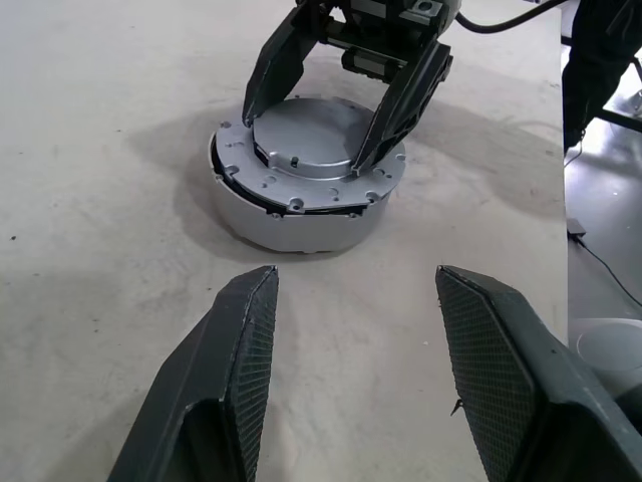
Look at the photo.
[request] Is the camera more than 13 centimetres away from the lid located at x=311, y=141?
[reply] yep
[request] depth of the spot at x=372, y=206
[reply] 17.4 centimetres
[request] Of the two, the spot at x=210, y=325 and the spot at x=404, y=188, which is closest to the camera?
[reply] the spot at x=210, y=325
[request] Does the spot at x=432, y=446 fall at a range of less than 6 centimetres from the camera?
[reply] nope
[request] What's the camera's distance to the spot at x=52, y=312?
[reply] 15.0 centimetres
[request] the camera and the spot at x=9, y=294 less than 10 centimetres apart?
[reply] nope
